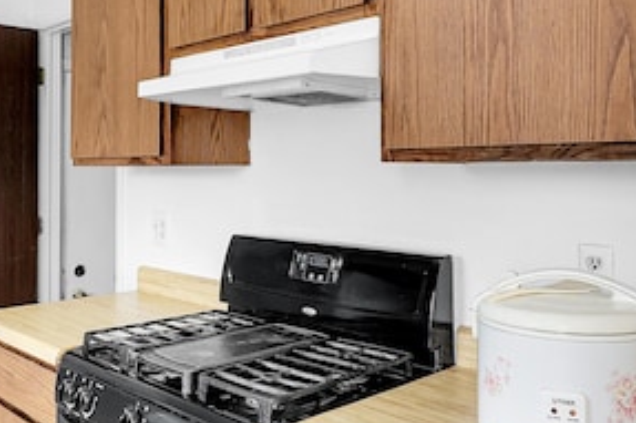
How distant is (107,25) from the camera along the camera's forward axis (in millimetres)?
2143

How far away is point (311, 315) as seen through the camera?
5.99 ft

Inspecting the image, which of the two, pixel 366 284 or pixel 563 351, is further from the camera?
pixel 366 284

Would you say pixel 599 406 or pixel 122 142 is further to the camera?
pixel 122 142

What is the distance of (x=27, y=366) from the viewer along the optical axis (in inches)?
72.9

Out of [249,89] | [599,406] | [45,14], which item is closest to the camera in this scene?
[599,406]

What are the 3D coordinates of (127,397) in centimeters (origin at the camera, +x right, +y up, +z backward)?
(-40, -39, -145)

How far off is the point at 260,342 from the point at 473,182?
62 centimetres

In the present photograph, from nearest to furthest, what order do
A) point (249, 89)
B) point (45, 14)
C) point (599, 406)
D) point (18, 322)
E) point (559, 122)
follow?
point (599, 406)
point (559, 122)
point (249, 89)
point (18, 322)
point (45, 14)

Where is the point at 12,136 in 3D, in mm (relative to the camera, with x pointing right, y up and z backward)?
(-1449, 355, -3280)

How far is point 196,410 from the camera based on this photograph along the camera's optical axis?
1.31m

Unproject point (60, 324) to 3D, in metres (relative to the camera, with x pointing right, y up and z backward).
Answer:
(-0.74, -0.32, -1.98)

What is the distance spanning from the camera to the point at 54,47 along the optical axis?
11.2ft

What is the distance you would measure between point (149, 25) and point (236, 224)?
635 millimetres

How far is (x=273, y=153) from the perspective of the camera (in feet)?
6.69

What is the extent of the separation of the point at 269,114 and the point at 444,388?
977 millimetres

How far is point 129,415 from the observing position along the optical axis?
143 cm

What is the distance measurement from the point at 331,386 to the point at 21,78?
2609 mm

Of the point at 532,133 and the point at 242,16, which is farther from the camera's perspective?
the point at 242,16

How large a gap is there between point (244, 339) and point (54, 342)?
0.50 metres

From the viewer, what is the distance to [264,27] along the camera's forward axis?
1.65m

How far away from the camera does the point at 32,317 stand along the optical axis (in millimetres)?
2077

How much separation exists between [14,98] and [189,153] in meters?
1.68
